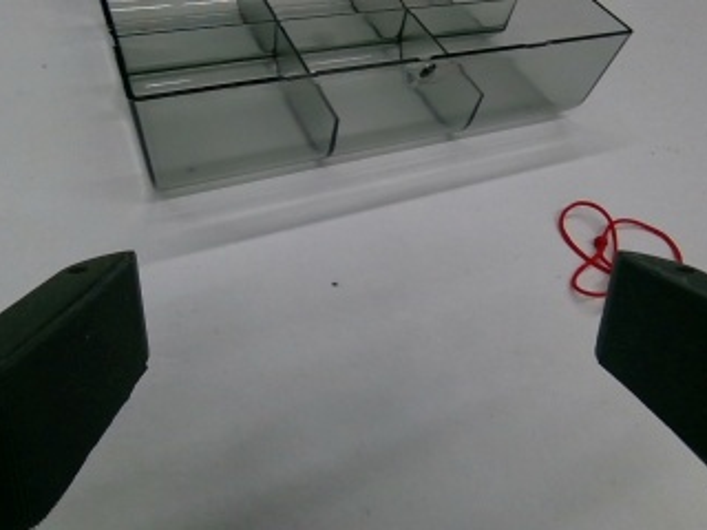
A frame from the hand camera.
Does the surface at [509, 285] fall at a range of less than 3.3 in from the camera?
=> No.
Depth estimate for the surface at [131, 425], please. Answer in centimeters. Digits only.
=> 11.9
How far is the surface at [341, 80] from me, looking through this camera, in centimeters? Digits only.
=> 14.3
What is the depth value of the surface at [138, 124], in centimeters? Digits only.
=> 12.7
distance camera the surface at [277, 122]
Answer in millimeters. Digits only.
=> 146
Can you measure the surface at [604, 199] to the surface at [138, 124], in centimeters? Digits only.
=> 17.2
